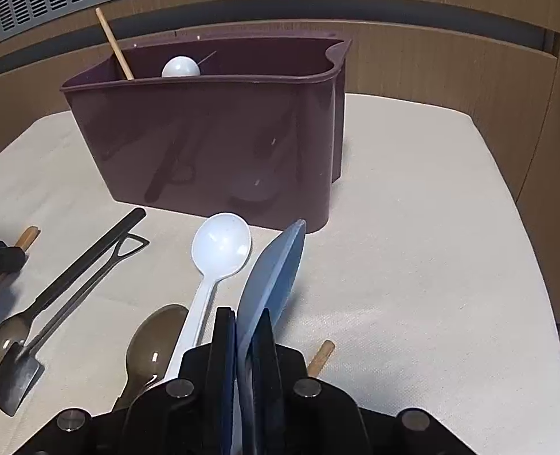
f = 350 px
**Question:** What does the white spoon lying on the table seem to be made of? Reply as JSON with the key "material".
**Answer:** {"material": "plastic"}

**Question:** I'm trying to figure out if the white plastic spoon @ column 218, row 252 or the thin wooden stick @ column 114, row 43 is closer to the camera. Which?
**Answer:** The white plastic spoon

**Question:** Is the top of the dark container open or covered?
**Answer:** Open

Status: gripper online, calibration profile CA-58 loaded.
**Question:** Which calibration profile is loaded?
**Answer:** CA-58

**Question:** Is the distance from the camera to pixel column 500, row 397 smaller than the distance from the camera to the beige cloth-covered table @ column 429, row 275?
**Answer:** Yes

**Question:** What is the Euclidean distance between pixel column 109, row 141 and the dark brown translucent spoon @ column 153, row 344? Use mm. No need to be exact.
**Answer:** ~138 mm

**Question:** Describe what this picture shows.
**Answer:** A black gripper holds a bluish utensil over a pale table scattered with spoons and other utensils, with a dark purple bin behind them.

